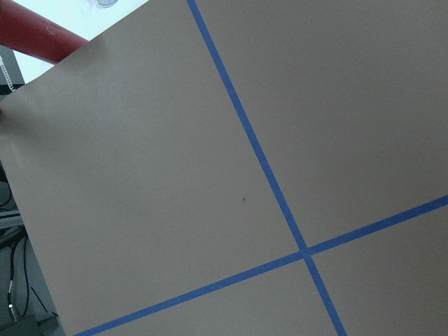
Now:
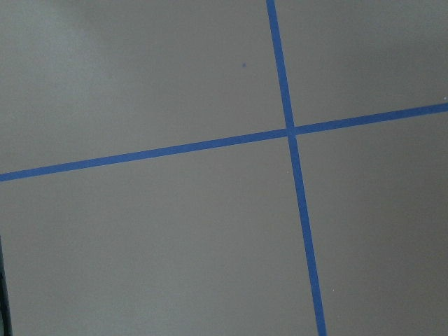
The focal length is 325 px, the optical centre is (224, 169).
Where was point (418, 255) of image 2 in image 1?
out of view
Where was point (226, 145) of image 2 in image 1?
[249, 277]
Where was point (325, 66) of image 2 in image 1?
[320, 183]
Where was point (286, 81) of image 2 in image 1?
[287, 206]
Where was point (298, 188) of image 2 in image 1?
[328, 307]
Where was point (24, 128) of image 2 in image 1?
[79, 293]
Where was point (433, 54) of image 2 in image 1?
[429, 144]
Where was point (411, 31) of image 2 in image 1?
[399, 128]
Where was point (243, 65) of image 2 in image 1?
[244, 200]
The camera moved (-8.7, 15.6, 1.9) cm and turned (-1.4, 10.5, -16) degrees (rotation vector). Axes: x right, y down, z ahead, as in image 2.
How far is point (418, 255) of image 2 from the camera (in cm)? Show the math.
Match in image 1: out of view, so can't triangulate
Depth: about 38.5 cm
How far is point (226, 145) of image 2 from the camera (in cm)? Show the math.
Match in image 1: (249, 277)
Lens distortion: small
With the camera's turn undone = (249, 277) rotated by (1.4, -10.5, 16) degrees = (160, 264)
Parallax in y = 264 - 145 = 119 px
Pixels from centre = 264 - 169 = 95 px
Depth = (focal length * move down - pixels from centre * move ahead) / parallax = (325 * 15.6 - 95 * 1.9) / 119 = (5070 - 180.5) / 119 = 4889.5 / 119 = 41.1 cm
